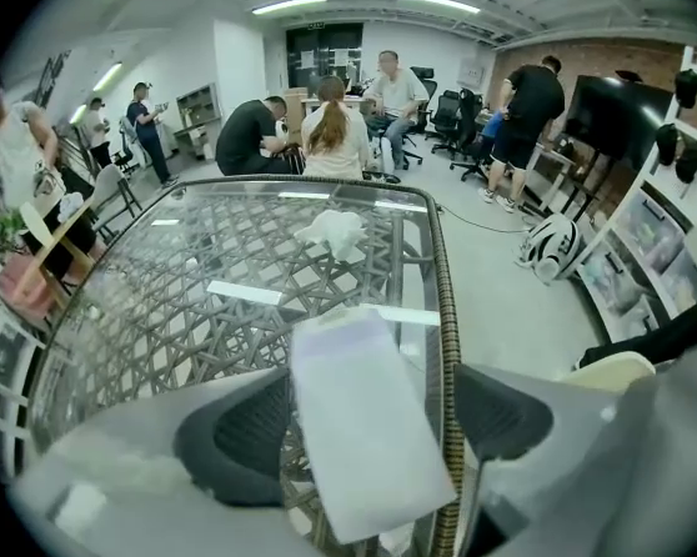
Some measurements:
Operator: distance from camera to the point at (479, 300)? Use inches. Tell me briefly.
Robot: The camera is separated from the point at (479, 300) by 35.2 in.
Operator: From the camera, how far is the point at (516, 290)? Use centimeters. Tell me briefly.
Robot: Seen from the camera, the point at (516, 290) lies at a depth of 91.5 cm.
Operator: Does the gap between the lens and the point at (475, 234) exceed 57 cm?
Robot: yes
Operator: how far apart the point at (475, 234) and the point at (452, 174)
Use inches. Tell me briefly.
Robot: A string stretched from the point at (475, 234) to the point at (452, 174) would measure 51.0 in.
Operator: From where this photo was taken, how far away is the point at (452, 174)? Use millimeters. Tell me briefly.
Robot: The point at (452, 174) sits 2002 mm from the camera.
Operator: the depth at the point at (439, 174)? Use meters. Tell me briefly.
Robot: The point at (439, 174) lies at roughly 1.970 m from the camera.
